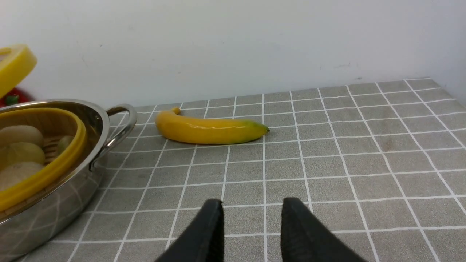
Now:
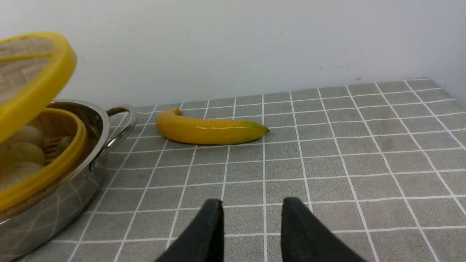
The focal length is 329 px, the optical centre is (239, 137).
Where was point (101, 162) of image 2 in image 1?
[100, 162]
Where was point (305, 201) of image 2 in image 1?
[306, 201]
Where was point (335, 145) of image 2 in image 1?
[336, 144]
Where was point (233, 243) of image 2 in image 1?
[233, 243]
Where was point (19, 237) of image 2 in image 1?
[19, 237]
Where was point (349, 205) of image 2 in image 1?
[349, 205]
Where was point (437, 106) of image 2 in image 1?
[437, 105]
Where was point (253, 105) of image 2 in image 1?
[253, 105]
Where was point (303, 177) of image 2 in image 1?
[303, 177]
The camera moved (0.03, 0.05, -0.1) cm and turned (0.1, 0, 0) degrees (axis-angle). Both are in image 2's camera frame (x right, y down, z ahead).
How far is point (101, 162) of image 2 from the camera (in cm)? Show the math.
In image 1: (100, 162)
Lens distortion: small
Corrected for the turn = (100, 162) rotated by (-0.1, 0, 0) degrees = (100, 163)
Parallax in x = 100 − 101 = -1 px, too small to triangulate
Depth by eye ≈ 39.0 cm
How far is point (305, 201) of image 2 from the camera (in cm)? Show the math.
In image 1: (306, 201)
Lens distortion: small
Corrected for the turn = (306, 201) rotated by (-0.1, 0, 0) degrees = (306, 202)
Parallax in x = 306 − 305 = 1 px, too small to triangulate
Depth by eye ≈ 35.0 cm
